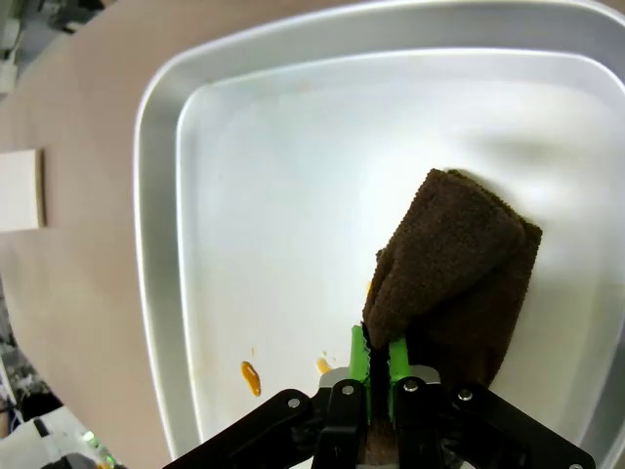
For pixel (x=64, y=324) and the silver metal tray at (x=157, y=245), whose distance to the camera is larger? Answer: Pixel (x=64, y=324) is further away.
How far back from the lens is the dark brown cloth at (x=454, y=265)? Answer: 0.117 m from the camera.
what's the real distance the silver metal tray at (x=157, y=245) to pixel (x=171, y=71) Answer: Around 0.113 m, point to point.
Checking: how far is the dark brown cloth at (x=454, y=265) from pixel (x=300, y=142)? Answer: Around 0.101 m, point to point.
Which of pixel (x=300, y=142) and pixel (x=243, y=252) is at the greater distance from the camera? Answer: Pixel (x=243, y=252) is deeper.
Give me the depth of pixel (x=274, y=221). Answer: About 0.193 m.
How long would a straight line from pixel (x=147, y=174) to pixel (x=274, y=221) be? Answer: That's roughly 0.096 m.
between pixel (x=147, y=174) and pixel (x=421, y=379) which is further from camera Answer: Pixel (x=147, y=174) sits farther back.
